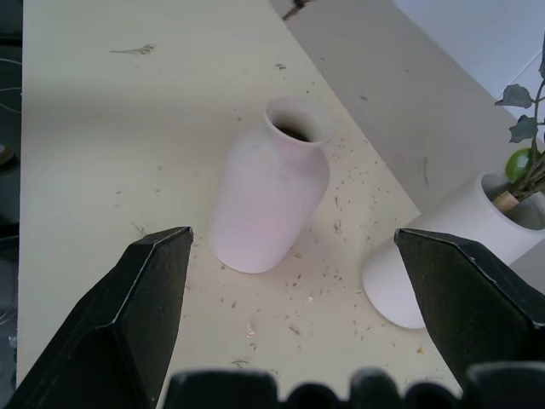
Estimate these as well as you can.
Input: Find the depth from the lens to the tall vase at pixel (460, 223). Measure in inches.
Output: 9.1 in
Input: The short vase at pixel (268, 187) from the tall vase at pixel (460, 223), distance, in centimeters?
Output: 13.5 cm
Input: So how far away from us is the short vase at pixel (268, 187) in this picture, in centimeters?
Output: 21.8 cm
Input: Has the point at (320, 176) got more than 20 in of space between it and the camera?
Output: No
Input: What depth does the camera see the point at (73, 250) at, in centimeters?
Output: 26.2 cm
